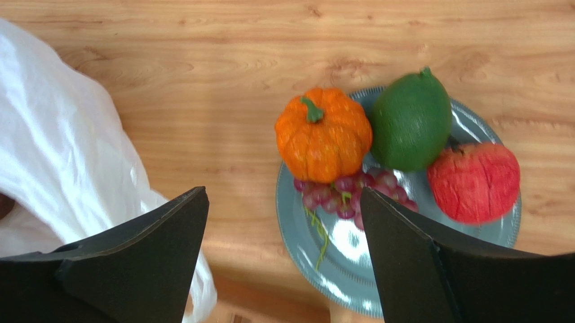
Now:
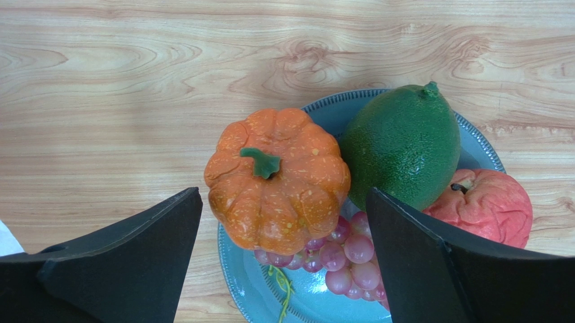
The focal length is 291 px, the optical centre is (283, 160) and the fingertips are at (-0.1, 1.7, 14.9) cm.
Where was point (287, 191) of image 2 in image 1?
[327, 129]
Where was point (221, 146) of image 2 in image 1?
[287, 107]
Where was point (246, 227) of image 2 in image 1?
[299, 151]
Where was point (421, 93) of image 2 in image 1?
[419, 75]
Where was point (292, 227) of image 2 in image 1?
[329, 150]
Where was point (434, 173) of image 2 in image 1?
[430, 127]
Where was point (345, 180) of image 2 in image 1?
[366, 129]
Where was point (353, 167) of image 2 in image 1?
[374, 126]
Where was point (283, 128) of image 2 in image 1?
[327, 96]
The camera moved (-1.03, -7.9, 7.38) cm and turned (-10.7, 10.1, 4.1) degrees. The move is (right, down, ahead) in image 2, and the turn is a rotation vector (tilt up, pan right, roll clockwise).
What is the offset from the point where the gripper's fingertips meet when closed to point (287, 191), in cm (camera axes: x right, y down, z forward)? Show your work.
In image 1: (327, 129)
Lens distortion: small
With the camera's turn undone = (327, 129) rotated by (10.7, -10.1, -4.1) degrees = (272, 71)
Disparity in y = 71 − 191 = -120 px
Pixels from centre = 71 − 160 = -89 px
Depth = (focal length × move down − pixels from centre × move ahead) ÷ disparity = (291 × (-7.9) − (-89) × 7.38) ÷ (-120) = (-2298.9 − (-656.82)) ÷ (-120) = -1642.08 ÷ (-120) = 13.7 cm
Right of the camera = (x − centre x) × depth ÷ focal length = (287 − 283) × 13.7 ÷ 291 = 0.2 cm
Down from the camera = (y − centre y) × depth ÷ focal length = (191 − 160) × 13.7 ÷ 291 = 1.5 cm
Offset = (right, down, depth) − fingertips = (0.2, 1.5, 13.7) − (-0.1, 1.7, 14.9) = (0.3, -0.2, -1.2) cm
Between the fingers? maybe
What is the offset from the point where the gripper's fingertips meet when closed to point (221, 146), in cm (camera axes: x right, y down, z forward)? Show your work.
In image 1: (287, 107)
Lens distortion: small
With the camera's turn undone = (287, 107) rotated by (10.7, -10.1, -4.1) degrees = (228, 49)
Disparity in y = 49 − 146 = -97 px
Pixels from centre = 49 − 160 = -111 px
Depth = (focal length × move down − pixels from centre × move ahead) ÷ disparity = (291 × (-7.9) − (-111) × 7.38) ÷ (-97) = (-2298.9 − (-819.18)) ÷ (-97) = -1479.72 ÷ (-97) = 15.3 cm
Right of the camera = (x − centre x) × depth ÷ focal length = (221 − 283) × 15.3 ÷ 291 = -3.3 cm
Down from the camera = (y − centre y) × depth ÷ focal length = (146 − 160) × 15.3 ÷ 291 = -0.7 cm
Offset = (right, down, depth) − fingertips = (-3.3, -0.7, 15.3) − (-0.1, 1.7, 14.9) = (-3.2, -2.4, 0.4) cm
Between the fingers? no
